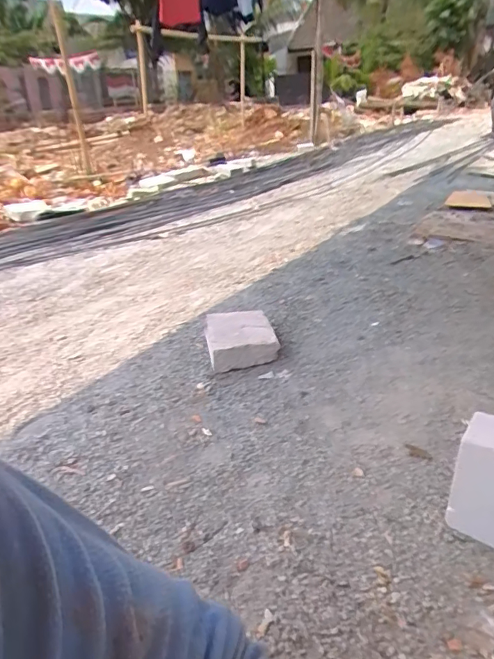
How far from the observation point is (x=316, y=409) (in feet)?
3.82

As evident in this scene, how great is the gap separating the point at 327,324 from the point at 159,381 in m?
0.62

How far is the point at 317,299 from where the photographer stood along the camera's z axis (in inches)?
70.13

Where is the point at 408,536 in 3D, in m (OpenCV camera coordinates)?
(0.286, 0.366, 0.828)

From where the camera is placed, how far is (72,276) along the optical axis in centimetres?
207.0

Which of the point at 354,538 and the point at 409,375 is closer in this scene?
the point at 354,538

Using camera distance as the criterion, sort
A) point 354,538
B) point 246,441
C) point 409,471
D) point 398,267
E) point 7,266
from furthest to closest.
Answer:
point 7,266, point 398,267, point 246,441, point 409,471, point 354,538

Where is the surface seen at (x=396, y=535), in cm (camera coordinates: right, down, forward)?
(26.5, 36.6, 83.1)

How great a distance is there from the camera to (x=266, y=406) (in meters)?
1.18

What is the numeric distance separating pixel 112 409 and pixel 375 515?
68.4 centimetres

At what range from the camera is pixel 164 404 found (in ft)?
3.96

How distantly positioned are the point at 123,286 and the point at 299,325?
817 millimetres

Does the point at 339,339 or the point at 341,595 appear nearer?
the point at 341,595

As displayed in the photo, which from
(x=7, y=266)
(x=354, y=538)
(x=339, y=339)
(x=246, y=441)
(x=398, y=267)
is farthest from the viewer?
(x=7, y=266)

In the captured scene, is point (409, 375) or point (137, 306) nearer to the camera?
point (409, 375)

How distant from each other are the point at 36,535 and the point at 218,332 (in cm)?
120.9

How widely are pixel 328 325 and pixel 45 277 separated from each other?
1.28 m

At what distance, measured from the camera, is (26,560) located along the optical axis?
16.8cm

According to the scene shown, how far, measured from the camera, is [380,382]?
4.164ft

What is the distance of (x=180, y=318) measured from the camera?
5.458ft

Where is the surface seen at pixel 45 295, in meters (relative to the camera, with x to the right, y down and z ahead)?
(-0.816, -0.139, 1.900)

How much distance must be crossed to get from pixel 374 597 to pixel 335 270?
1.49m

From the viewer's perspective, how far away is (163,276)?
2.07 meters
